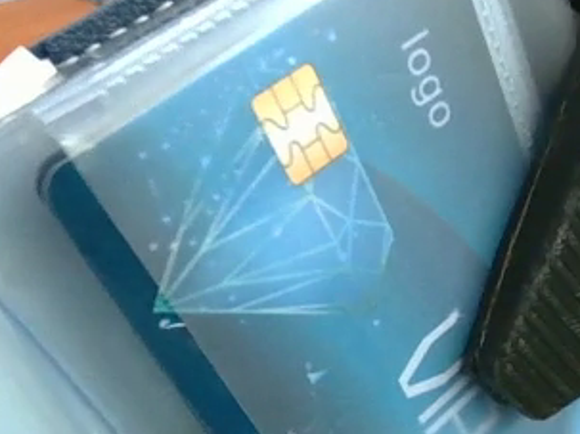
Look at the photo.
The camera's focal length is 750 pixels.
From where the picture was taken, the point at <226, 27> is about 78 mm away.
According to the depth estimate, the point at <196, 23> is 77 mm from the camera.
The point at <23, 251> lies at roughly 74 mm from the camera.
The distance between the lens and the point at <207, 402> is 82 mm.
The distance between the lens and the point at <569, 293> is 95 mm.
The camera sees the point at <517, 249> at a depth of 96 mm.
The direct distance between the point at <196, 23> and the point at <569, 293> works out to 57 mm.
